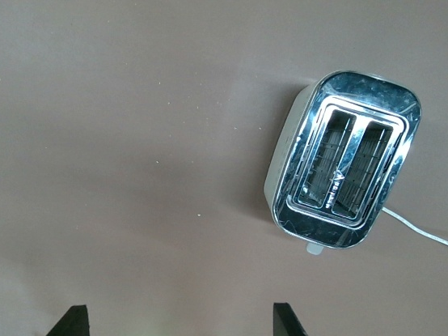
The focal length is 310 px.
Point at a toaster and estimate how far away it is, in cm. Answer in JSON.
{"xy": [348, 133], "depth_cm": 43.8}
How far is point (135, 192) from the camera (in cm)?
66.7
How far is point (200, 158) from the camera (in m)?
0.636
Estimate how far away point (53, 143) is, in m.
0.661
